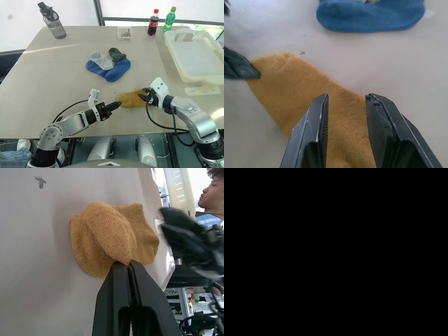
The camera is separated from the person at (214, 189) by 0.81 m.
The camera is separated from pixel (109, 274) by 0.08 m.
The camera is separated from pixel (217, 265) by 0.17 m.
